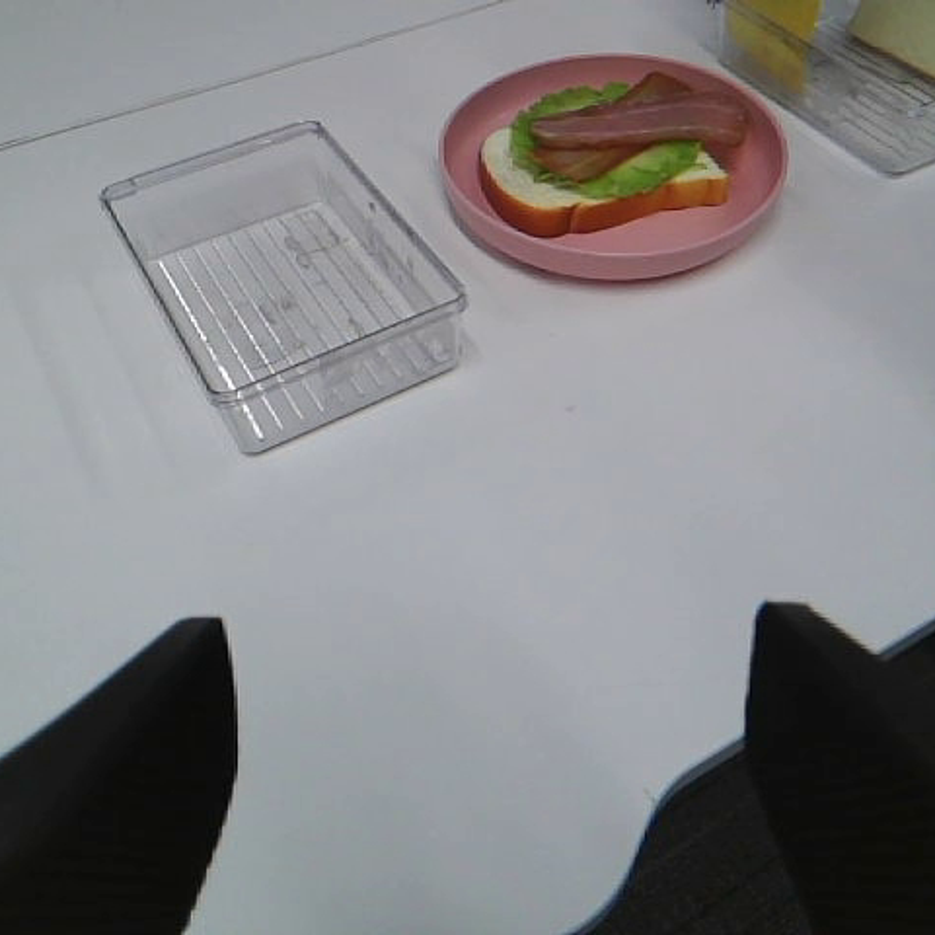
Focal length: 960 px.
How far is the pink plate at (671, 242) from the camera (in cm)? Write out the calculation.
Real size: about 20.5 cm
Opposite edges: (443, 167), (785, 167)
Size in pixels = 785 - 443 = 342 px
Depth = focal length * real size / size in pixels = 960 * 20.5 / 342 = 57.5 cm
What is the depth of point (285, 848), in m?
0.348
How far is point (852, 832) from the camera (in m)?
0.093
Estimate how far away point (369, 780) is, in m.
0.363
